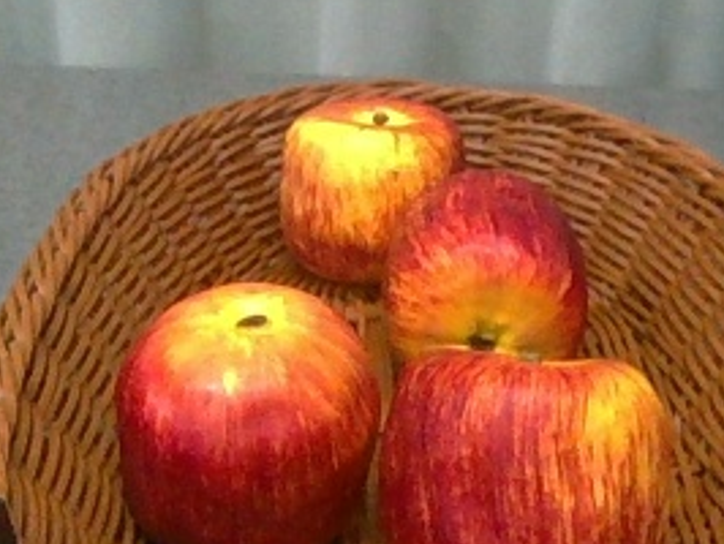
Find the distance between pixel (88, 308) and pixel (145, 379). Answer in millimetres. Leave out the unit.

70

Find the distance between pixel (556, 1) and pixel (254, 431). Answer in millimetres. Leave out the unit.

479

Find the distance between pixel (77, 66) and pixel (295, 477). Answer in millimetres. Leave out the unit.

482

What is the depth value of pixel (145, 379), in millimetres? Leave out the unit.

267

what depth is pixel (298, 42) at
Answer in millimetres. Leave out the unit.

683

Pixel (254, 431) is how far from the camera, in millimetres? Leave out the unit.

253

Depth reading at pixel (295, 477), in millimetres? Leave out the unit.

257

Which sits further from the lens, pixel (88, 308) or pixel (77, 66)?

pixel (77, 66)

